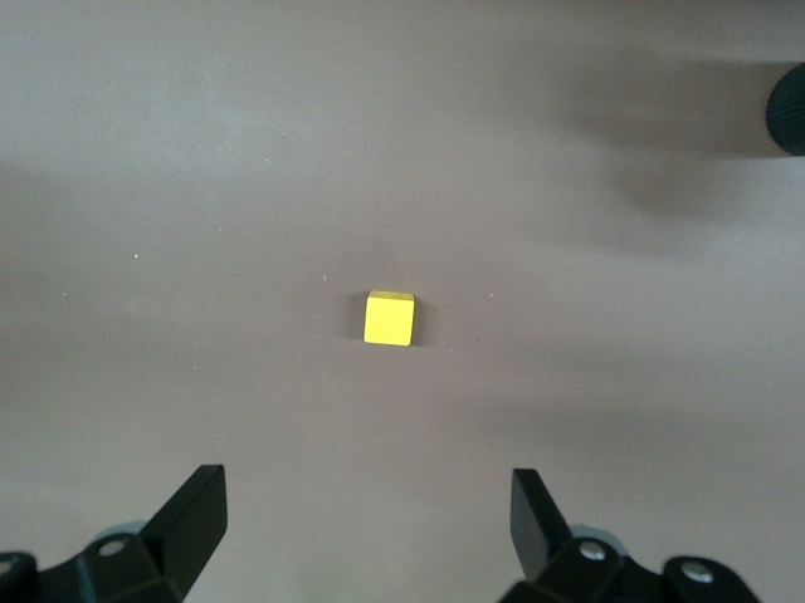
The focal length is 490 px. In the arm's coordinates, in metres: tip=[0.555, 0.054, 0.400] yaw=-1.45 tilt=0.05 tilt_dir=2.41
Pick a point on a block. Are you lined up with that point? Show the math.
Block: at (390, 308)
Where the gripper would land: (405, 309)
Gap right in the image ≈ -0.016 m
Gap up in the image ≈ 0.002 m
Image right, in the arm's axes = (cos(yaw), sin(yaw)) = (cos(-1.45), sin(-1.45)) = (0.121, -0.993)
Image up, in the arm's axes = (-sin(yaw), cos(yaw)) = (0.993, 0.121)
Move = gap right * image right + gap up * image up = -0.016 * (0.121, -0.993) + 0.002 * (0.993, 0.121) = (0.000, 0.016) m
Goal = tip + move = (0.555, 0.054) + (0.000, 0.016) = (0.555, 0.070) m
Length of the move = sqrt(0.000^2 + 0.016^2) = 0.016 m
Lined up (within 0.02 m)? 0.016 < 0.02, so yes
